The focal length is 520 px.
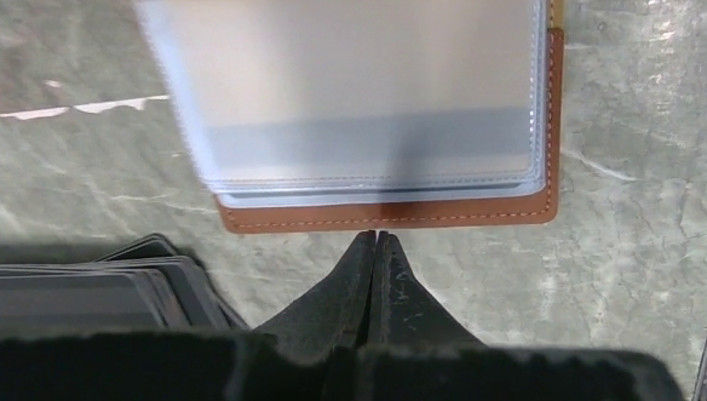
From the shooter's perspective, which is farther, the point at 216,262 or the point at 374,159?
the point at 216,262

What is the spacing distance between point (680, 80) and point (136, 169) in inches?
6.33

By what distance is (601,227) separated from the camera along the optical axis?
15.3 cm

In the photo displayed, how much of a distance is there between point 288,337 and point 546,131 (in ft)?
0.279

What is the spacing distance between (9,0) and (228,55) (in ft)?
0.217

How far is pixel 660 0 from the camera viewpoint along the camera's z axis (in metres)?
0.113

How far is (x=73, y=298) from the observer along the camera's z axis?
0.651 ft

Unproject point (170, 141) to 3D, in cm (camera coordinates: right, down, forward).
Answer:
(-5.5, -1.8, 16.4)

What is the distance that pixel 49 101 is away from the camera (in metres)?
0.164

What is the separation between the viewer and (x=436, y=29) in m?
0.116

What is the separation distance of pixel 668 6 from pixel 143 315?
7.56 inches

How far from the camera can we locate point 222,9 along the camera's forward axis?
124mm

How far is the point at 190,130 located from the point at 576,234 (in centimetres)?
11.7

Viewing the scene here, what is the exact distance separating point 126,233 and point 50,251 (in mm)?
37

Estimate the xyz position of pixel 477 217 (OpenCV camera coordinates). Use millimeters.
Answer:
(36, 5, 148)

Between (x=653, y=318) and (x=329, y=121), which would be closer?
(x=329, y=121)

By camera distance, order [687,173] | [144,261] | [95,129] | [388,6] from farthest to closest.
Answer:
[144,261]
[95,129]
[687,173]
[388,6]

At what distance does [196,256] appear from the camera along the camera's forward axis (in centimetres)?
19.3

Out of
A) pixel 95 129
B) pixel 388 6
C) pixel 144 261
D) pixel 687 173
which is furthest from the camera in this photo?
pixel 144 261

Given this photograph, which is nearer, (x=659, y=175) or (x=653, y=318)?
(x=659, y=175)

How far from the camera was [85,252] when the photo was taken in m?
0.202

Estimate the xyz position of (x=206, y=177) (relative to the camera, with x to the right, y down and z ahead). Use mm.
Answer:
(-41, -7, 152)

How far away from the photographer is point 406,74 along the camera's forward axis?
0.124 meters
